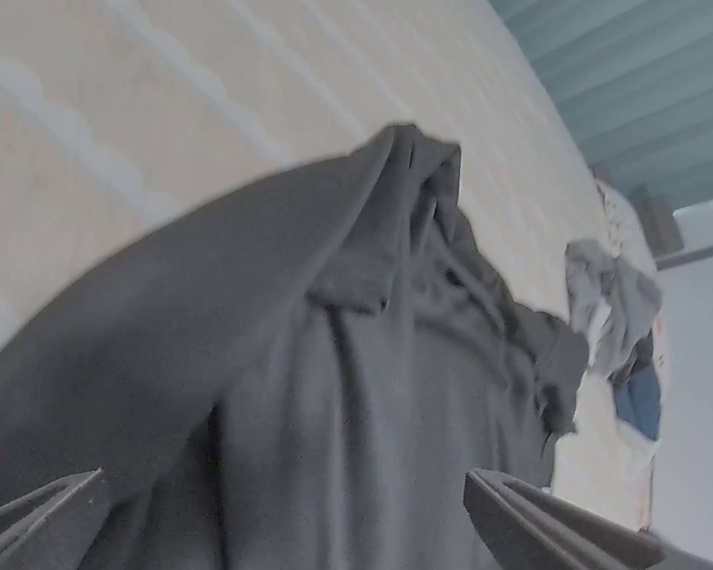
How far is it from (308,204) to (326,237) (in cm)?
1.8

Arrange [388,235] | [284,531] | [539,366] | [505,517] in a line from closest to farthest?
[505,517] < [284,531] < [388,235] < [539,366]

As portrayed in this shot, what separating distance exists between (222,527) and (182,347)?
0.071m

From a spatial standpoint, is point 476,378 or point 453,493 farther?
point 476,378

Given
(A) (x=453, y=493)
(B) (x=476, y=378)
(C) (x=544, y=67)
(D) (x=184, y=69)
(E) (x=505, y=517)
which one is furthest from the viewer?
(C) (x=544, y=67)

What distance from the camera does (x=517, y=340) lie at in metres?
0.339

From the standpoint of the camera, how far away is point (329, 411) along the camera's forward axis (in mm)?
179

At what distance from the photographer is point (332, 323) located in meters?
0.195

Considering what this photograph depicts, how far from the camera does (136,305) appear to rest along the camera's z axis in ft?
0.387

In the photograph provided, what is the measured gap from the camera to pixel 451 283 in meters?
0.291

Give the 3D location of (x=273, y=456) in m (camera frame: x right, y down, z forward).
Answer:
(-0.032, 0.070, 0.148)

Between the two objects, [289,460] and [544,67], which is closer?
[289,460]

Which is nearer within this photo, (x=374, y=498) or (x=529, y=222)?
(x=374, y=498)

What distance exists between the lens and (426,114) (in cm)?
35.0

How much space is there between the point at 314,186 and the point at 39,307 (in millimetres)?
134

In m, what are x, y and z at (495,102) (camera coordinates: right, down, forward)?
(0.216, -0.271, 0.553)

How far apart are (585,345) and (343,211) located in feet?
1.251

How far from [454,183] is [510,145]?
0.311 m

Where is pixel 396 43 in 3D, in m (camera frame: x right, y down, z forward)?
(0.047, -0.237, 0.353)

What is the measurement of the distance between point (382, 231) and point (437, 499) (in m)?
0.168

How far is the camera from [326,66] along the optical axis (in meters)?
0.256

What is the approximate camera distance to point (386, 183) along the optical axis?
0.230m

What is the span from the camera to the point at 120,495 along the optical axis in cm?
10.0
